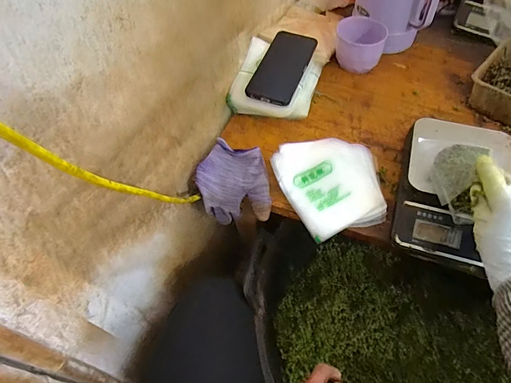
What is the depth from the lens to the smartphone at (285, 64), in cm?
60.8
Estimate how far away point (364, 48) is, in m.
0.668
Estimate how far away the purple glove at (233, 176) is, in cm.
54.0
